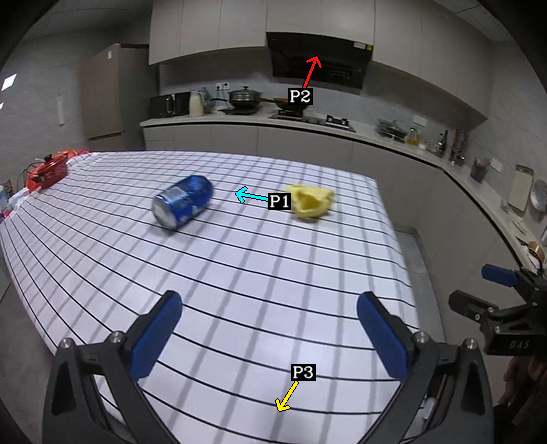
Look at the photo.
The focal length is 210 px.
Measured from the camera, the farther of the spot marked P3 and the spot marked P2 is the spot marked P2.
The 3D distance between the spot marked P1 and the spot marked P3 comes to 14.8 inches.
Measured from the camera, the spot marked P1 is 16.5 inches away.
